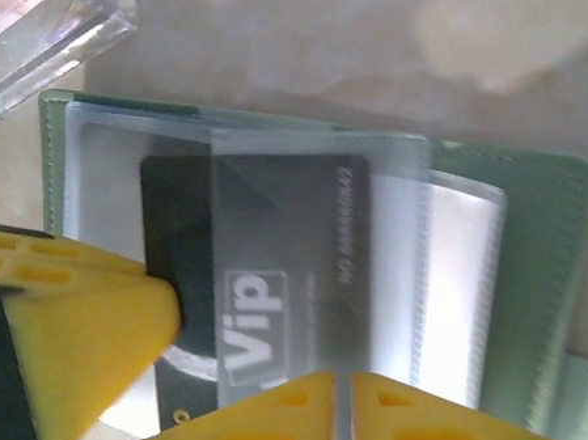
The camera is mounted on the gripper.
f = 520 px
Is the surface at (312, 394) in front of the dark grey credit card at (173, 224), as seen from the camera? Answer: yes
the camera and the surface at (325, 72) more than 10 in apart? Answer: no
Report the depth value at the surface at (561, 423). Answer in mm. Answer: It's 106 mm away.
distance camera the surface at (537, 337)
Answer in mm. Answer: 107 mm or so.
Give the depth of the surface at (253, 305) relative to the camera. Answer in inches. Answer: Around 5.0 in.
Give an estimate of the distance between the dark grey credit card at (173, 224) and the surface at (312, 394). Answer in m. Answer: About 0.061 m, straight-line.
